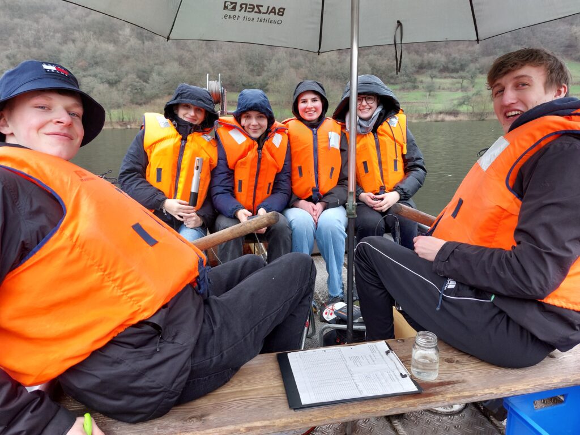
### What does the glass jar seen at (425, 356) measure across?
7 cm.

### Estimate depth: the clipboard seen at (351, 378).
114 cm.

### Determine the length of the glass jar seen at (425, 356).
12 cm.

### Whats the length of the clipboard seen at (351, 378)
31 cm.

